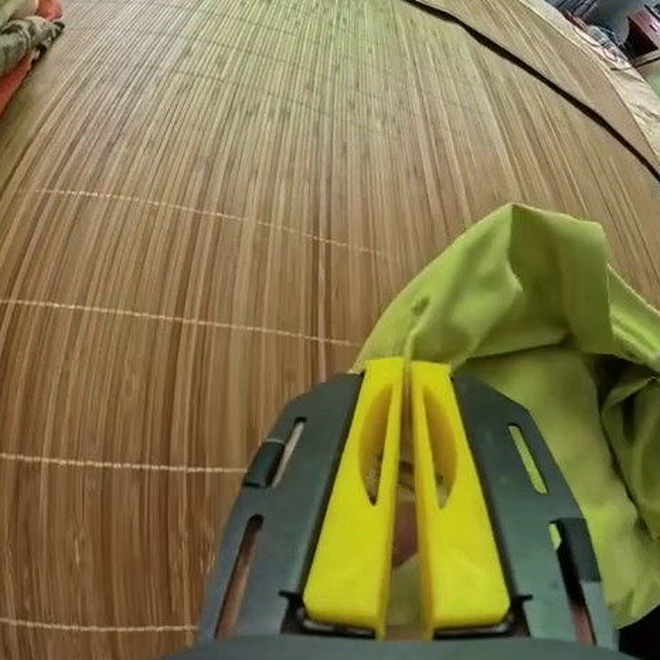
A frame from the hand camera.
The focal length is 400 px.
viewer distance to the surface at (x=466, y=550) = 0.064 m
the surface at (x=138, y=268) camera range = 0.203 m
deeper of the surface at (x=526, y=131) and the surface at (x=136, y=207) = The surface at (x=526, y=131)
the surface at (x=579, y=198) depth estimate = 0.455 m
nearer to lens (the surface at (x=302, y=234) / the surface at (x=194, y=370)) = The surface at (x=194, y=370)
